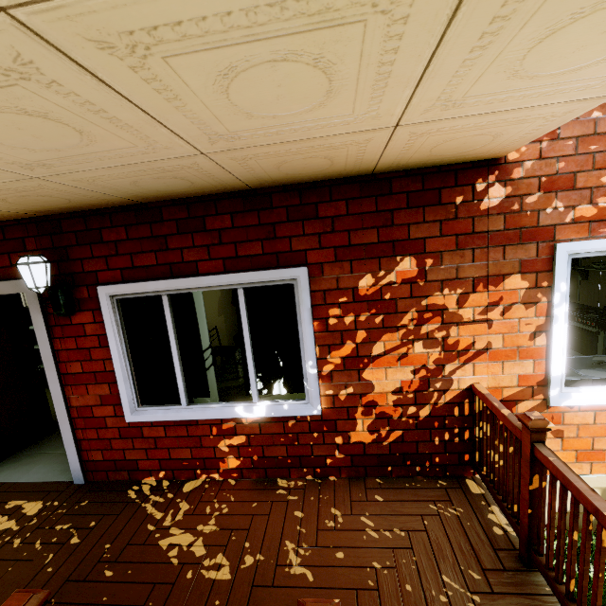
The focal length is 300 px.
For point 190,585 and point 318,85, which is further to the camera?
point 190,585

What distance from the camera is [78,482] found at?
329 cm

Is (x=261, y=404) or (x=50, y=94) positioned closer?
(x=50, y=94)

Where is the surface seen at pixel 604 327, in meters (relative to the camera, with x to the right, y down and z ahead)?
(4.13, 0.33, 4.15)

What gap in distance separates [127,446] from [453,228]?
3.81m

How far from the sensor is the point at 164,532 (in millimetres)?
2588

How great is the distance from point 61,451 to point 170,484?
1.94 m

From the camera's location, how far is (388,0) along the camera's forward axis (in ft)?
2.34

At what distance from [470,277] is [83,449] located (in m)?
4.22

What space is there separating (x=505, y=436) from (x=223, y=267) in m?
2.62

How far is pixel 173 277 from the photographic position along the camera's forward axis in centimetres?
280

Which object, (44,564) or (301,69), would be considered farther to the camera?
(44,564)

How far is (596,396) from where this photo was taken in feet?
8.51

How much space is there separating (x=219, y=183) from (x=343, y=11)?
1.72 meters

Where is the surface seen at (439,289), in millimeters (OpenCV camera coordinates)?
(1167, -117, 2584)

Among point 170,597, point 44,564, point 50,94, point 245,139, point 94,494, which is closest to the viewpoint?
point 50,94

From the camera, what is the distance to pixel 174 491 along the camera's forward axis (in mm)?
3037

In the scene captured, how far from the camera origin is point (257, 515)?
2.66m

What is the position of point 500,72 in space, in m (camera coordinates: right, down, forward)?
(0.71, -0.83, 1.09)

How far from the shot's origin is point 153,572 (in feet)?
7.42

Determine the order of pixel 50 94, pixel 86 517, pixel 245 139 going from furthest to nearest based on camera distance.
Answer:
pixel 86 517 → pixel 245 139 → pixel 50 94

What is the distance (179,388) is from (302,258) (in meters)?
1.79

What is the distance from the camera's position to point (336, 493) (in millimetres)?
2814
